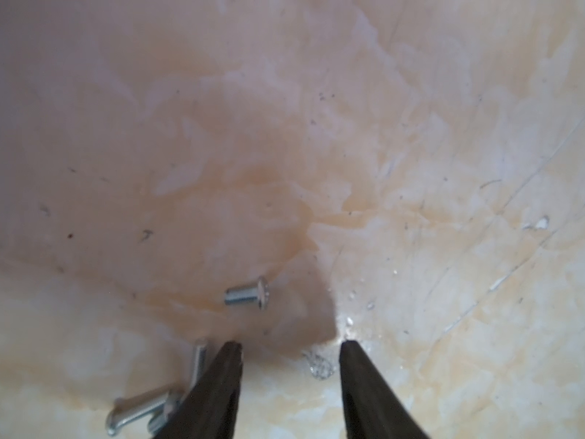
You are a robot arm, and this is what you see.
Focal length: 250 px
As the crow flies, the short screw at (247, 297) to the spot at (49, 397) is 7.8 cm.
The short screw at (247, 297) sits 9.5 cm from the camera.
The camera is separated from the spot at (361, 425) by 7.4 cm.
